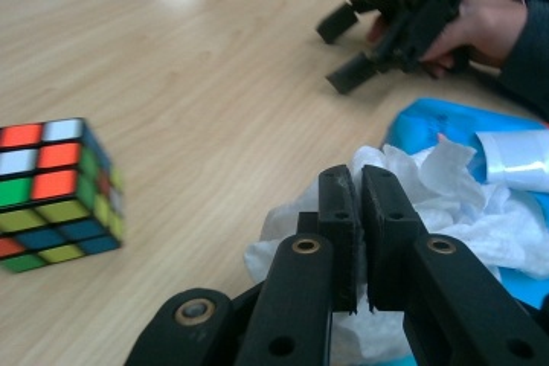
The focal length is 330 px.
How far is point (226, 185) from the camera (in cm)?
23.4
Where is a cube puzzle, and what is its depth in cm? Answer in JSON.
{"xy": [61, 212], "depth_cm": 15.9}
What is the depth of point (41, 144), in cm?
16.8
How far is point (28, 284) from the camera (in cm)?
18.2
